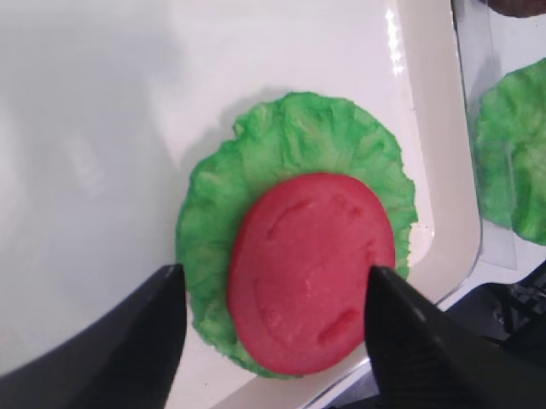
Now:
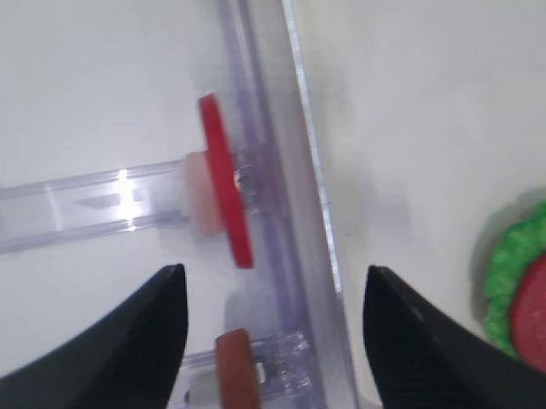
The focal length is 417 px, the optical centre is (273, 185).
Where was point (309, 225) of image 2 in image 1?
out of view
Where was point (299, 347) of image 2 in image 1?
out of view
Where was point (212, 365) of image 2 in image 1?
out of view
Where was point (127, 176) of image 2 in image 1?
out of view
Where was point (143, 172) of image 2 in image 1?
out of view
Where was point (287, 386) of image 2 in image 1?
out of view
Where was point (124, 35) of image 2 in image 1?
out of view
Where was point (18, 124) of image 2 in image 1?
out of view
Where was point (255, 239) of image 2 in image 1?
out of view
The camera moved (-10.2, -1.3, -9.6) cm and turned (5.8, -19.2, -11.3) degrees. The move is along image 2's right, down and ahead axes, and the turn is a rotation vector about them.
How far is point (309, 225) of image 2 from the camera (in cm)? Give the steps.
Match in image 1: out of view, so can't triangulate
Estimated depth: about 24.7 cm
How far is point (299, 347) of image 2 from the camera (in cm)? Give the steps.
Match in image 1: out of view, so can't triangulate
Estimated depth: about 25.4 cm
